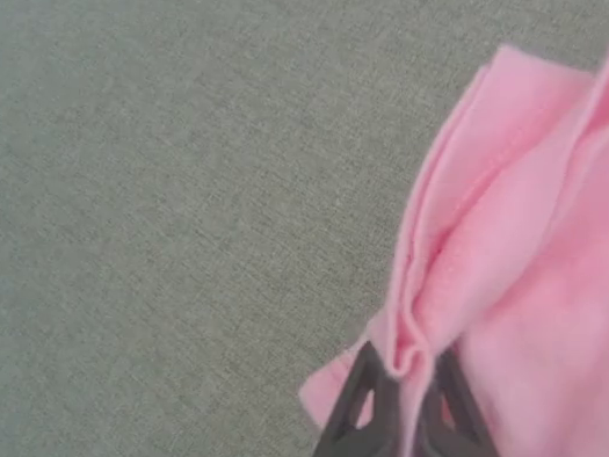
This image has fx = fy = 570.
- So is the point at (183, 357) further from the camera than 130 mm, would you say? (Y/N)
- Y.
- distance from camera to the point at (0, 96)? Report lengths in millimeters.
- 307 mm.
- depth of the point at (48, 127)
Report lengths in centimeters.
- 28 cm.
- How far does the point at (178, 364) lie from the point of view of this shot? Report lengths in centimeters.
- 19 cm.
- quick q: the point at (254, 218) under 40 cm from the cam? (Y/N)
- Y.
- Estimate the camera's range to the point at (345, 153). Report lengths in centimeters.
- 20 cm.
